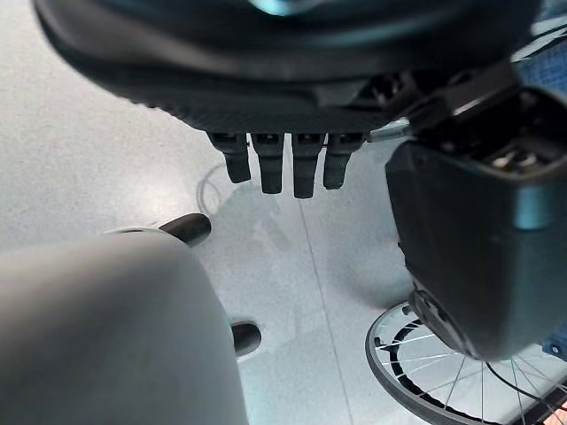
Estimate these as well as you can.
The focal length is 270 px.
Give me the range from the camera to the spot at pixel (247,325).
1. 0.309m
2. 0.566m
2. 0.566m
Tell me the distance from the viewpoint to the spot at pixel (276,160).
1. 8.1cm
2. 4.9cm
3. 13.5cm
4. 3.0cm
3. 13.5cm
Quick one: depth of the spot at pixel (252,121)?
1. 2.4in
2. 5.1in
1. 2.4in
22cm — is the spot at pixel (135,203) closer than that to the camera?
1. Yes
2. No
2. No
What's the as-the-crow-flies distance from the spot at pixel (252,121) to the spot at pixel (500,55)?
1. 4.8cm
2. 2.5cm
1. 4.8cm
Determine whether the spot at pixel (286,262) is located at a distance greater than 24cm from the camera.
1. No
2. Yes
2. Yes
